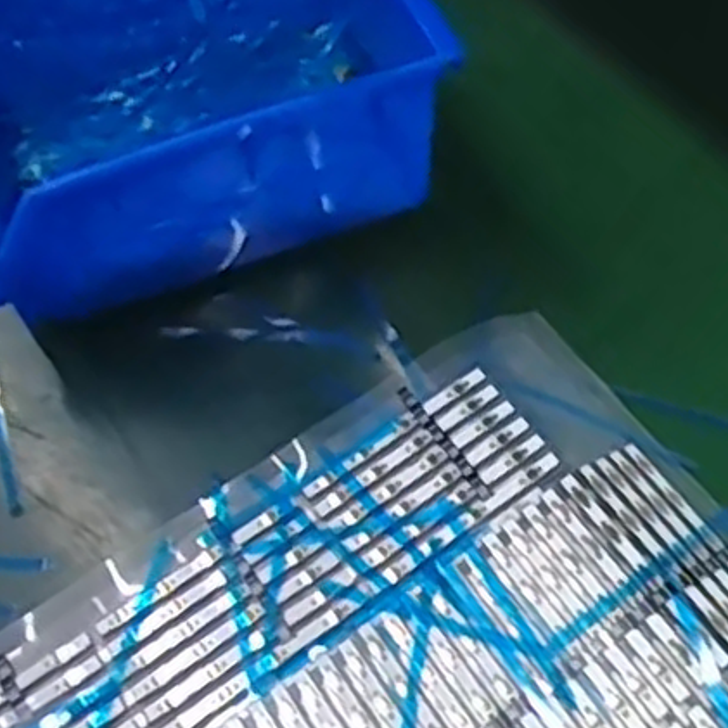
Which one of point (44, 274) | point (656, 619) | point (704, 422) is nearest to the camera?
point (656, 619)

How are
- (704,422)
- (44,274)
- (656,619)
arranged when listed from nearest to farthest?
1. (656,619)
2. (44,274)
3. (704,422)

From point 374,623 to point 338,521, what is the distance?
0.029m

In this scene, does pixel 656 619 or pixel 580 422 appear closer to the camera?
pixel 656 619

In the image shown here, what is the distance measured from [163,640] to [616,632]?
114 millimetres

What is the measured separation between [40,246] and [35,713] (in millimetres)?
119

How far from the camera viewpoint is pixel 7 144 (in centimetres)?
34.4

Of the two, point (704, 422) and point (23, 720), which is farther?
point (704, 422)

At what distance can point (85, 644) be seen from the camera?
0.282 metres

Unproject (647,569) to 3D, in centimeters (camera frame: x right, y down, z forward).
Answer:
(7.2, 5.2, 27.5)

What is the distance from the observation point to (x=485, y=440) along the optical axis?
29.8 centimetres

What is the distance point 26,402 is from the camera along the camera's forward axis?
32.0cm

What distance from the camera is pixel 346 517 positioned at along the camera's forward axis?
29.4cm

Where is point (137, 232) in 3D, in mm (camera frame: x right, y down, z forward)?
(-64, -37, 304)

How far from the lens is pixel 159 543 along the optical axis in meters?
0.295

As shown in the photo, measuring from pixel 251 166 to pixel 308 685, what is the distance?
13.9 cm

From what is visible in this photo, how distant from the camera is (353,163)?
313 mm

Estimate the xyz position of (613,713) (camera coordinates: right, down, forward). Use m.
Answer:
(0.060, 0.083, 0.262)

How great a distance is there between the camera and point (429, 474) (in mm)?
295

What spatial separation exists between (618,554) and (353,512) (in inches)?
2.77

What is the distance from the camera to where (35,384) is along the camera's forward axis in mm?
322

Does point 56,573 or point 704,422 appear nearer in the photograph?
point 56,573

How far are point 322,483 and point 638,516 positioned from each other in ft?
0.278
